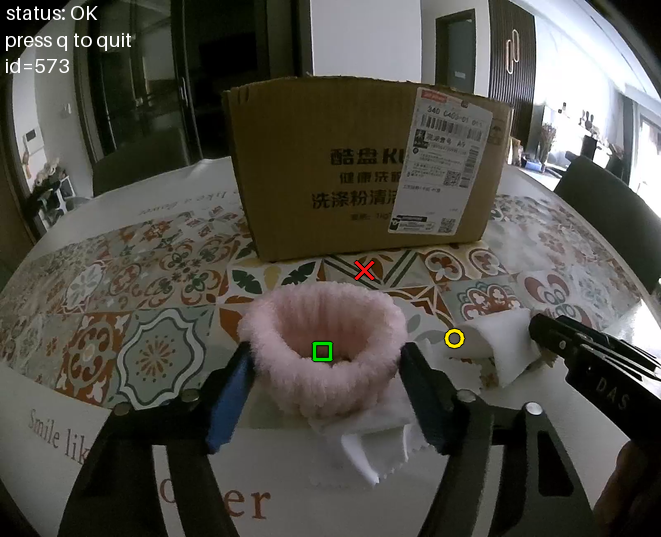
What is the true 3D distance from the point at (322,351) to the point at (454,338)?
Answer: Somewhere around 8.3 centimeters.
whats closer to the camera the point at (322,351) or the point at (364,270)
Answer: It looks like the point at (322,351) is nearer.
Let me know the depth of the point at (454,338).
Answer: That's 14.3 centimeters.
